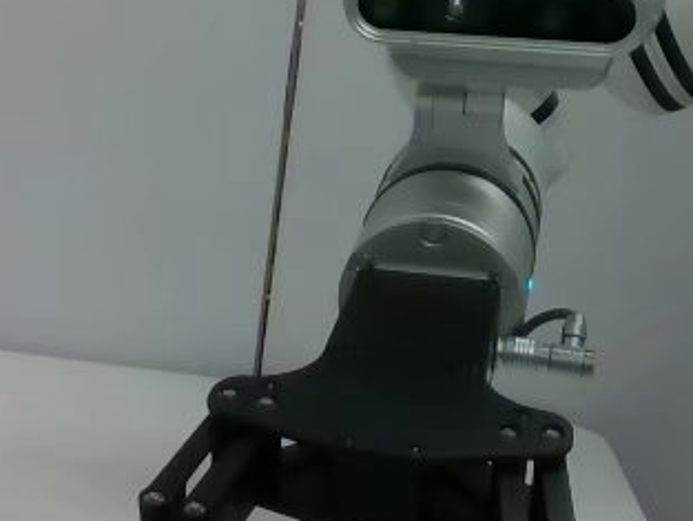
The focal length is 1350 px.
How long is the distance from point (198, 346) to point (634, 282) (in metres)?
0.284

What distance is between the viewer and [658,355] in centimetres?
84.7

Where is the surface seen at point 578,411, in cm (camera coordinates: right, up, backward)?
(14.7, -9.5, -85.8)

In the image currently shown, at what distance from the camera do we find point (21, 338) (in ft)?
2.906

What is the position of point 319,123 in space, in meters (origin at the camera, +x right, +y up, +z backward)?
(-0.017, 0.088, -0.864)

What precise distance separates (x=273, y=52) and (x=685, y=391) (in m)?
0.335

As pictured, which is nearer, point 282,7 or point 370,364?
point 370,364

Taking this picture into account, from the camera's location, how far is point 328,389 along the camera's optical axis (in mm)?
381

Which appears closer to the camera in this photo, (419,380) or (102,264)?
(419,380)

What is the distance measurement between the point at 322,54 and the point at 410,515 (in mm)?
540

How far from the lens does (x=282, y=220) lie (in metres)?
0.876

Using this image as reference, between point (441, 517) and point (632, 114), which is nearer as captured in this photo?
point (441, 517)

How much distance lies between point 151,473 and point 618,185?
0.335 meters

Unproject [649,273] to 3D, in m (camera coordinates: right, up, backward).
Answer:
(0.187, -0.008, -0.837)

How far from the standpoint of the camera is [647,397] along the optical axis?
853 mm

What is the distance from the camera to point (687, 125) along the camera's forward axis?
2.683ft

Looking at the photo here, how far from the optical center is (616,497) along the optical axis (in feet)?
2.460

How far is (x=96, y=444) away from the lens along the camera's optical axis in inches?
28.59

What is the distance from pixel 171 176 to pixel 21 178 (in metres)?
0.097

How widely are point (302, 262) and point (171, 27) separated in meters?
0.173

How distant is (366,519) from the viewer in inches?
14.11
